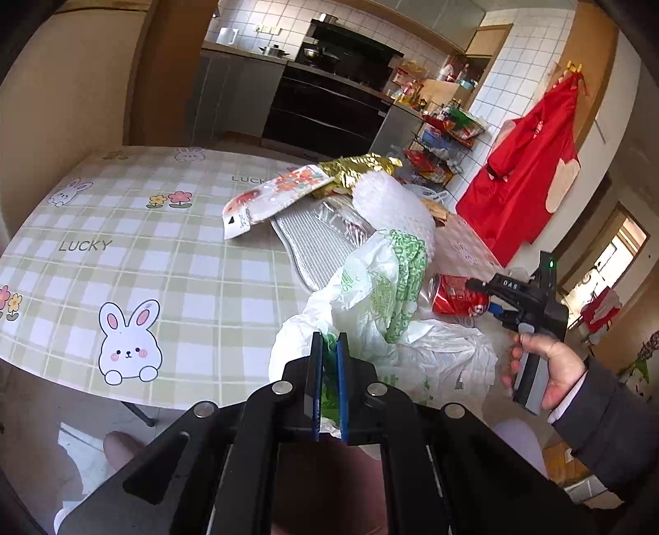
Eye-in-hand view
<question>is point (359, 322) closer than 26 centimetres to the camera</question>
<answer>yes</answer>
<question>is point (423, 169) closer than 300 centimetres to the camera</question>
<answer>yes</answer>
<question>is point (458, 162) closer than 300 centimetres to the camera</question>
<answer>yes</answer>
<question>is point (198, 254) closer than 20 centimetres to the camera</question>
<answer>no</answer>
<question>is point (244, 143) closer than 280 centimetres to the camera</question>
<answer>yes</answer>
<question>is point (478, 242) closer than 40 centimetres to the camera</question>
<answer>no</answer>
